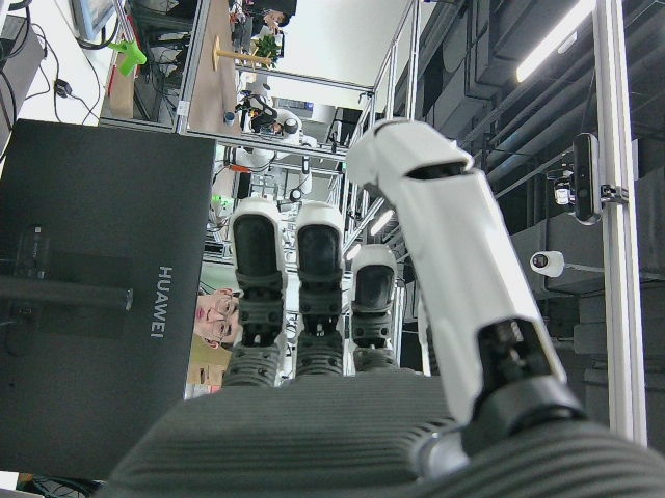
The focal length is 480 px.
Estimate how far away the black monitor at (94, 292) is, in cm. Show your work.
True span ~ 52.6 cm
Opposite edges: (77, 476), (110, 127)
Apparent span = sqrt((110 - 77)**2 + (476 - 127)**2) = 351 px
Depth = focal length * true span / apparent span = 480 * 52.6 / 351 = 71.9 cm
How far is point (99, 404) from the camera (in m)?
0.701
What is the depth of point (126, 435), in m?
0.697
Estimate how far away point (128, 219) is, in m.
0.743
